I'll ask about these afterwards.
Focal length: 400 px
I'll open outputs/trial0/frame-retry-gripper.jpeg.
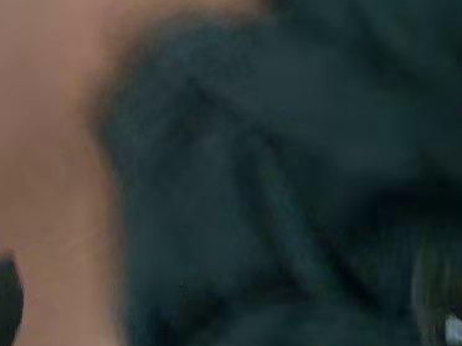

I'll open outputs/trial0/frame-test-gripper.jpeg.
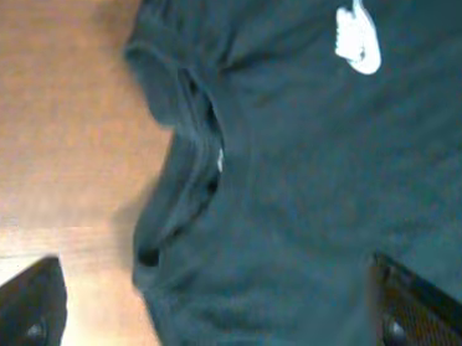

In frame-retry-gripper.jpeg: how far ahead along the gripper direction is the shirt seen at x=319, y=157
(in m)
0.130 metres
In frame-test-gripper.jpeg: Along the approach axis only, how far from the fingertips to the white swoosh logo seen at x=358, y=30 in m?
0.179 metres
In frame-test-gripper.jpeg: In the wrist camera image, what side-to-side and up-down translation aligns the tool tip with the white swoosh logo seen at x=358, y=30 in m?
0.085 metres right, 0.021 metres up
